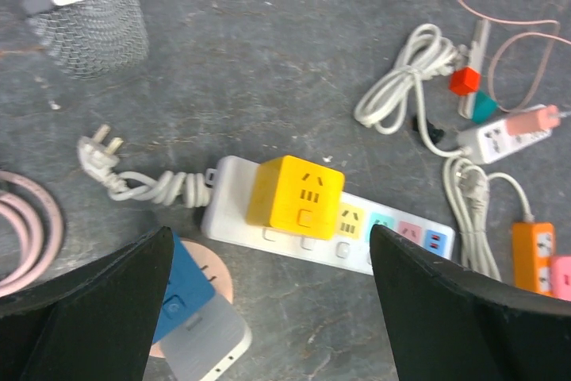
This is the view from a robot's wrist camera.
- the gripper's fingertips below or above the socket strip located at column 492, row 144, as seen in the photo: below
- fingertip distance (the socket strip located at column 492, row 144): 42.8 centimeters
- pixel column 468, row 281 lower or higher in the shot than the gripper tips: lower
